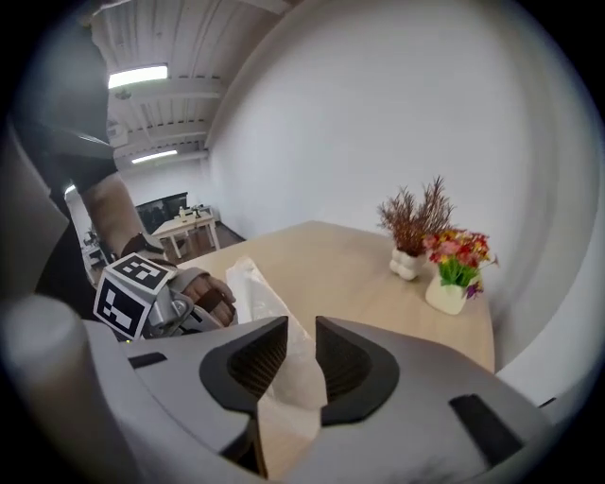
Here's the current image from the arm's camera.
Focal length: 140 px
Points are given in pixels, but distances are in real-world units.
(1) Compute the norm of the vector from the spot at pixel <388, 265> to the spot at pixel <290, 143>.
Solution: Roughly 45.8 inches
(2) Is the spot at pixel <239, 202> further away from the camera than the spot at pixel <388, 265>? (yes/no)
Solution: Yes
(3) What's the range from the camera to the spot at pixel <245, 129>?
Solution: Roughly 58.8 inches
(4) Determine whether the spot at pixel <293, 129> is positioned at a distance of less than 64 inches from the camera. (yes/no)
Solution: Yes
(5) If you stretched a string from the spot at pixel <245, 129> straight to the spot at pixel <386, 279>, how long would it be?
Solution: Roughly 86.7 inches
(6) How far into the scene is the spot at pixel <386, 279>, counting from the camera?
Solution: Roughly 15.5 inches
